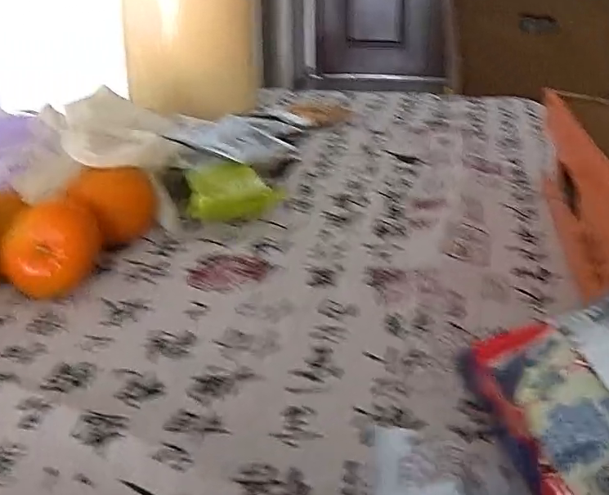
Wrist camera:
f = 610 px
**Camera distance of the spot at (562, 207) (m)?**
About 0.326 metres

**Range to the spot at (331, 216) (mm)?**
About 370 millimetres

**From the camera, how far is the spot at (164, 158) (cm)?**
About 37.2 centimetres

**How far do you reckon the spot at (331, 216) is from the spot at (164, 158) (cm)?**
About 11.0 centimetres

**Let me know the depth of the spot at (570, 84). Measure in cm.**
About 113.5 centimetres

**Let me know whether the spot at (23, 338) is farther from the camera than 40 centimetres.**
No

